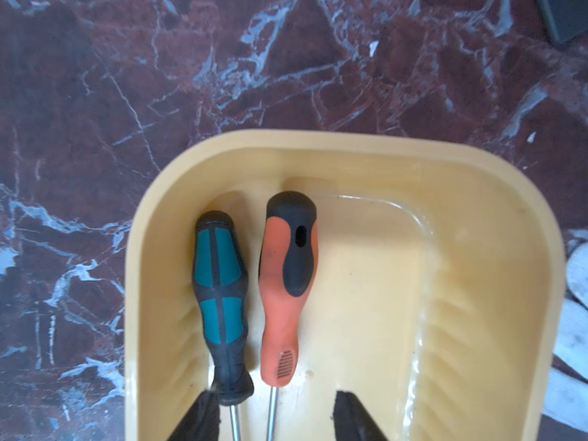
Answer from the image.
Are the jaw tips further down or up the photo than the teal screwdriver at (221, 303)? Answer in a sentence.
In the photo, the jaw tips appear further down.
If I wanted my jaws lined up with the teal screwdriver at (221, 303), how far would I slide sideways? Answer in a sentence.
Taken left-right from the claw, the teal screwdriver at (221, 303) is located 2.9 centimetres to the left.
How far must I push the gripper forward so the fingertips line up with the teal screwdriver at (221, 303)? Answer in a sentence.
The fingertips would draw even with the teal screwdriver at (221, 303) after a forward move of 5.3 centimetres.
